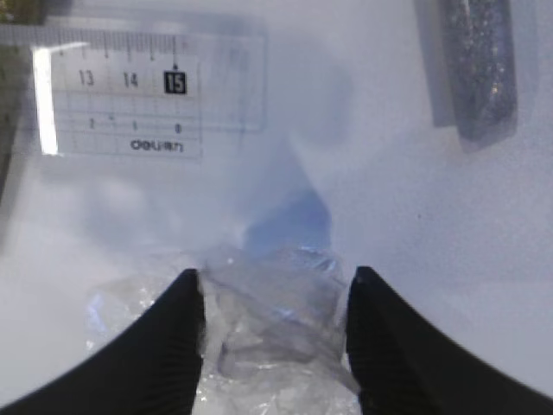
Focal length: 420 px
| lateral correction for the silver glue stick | right |
